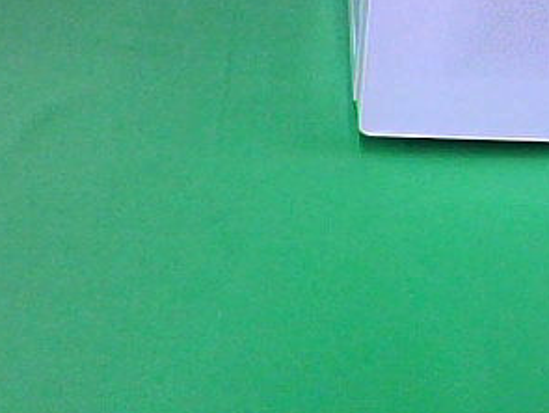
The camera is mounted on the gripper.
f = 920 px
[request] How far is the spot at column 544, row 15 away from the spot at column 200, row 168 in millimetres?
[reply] 215
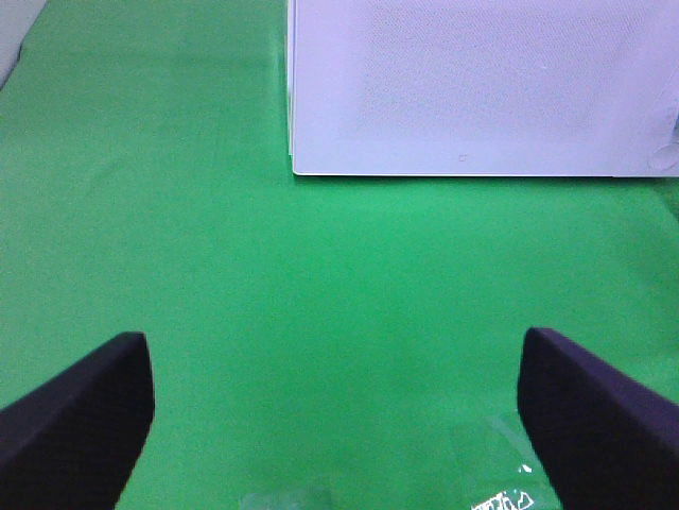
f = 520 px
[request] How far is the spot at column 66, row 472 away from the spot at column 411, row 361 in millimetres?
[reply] 350
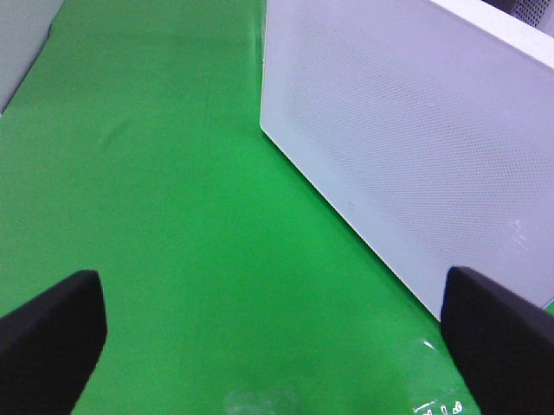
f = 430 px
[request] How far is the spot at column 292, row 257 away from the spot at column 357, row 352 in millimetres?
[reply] 111
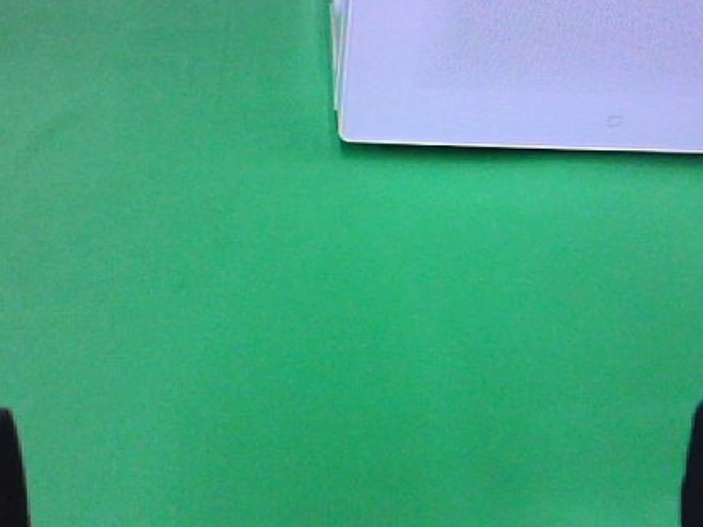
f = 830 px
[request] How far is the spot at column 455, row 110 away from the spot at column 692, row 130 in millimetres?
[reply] 157
